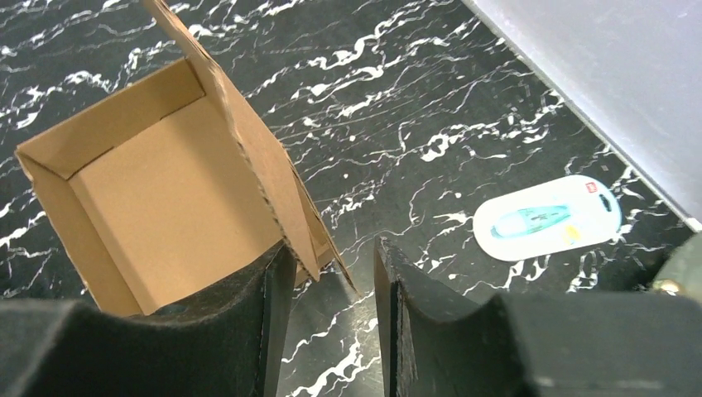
How far to the left or right of where the gripper is pointing is the cardboard located at <169, 188>? Answer: left by 18.8 centimeters
How far does the TCP still need to travel forward to reach the level of the cardboard located at <169, 188>? Answer: about 18.1 centimeters
